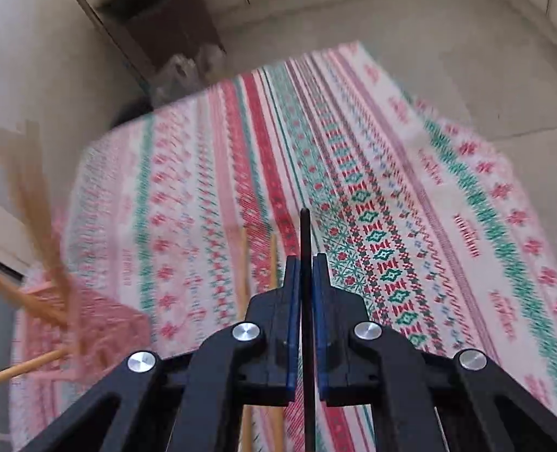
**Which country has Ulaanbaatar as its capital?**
Mongolia

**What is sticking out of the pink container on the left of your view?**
Pale, wood-coloured sticks are in the pink container.

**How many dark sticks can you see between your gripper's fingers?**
Just one

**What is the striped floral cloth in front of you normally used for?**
It is normally used to cover and protect a surface such as a table.

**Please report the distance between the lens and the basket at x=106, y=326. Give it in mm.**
~228 mm.

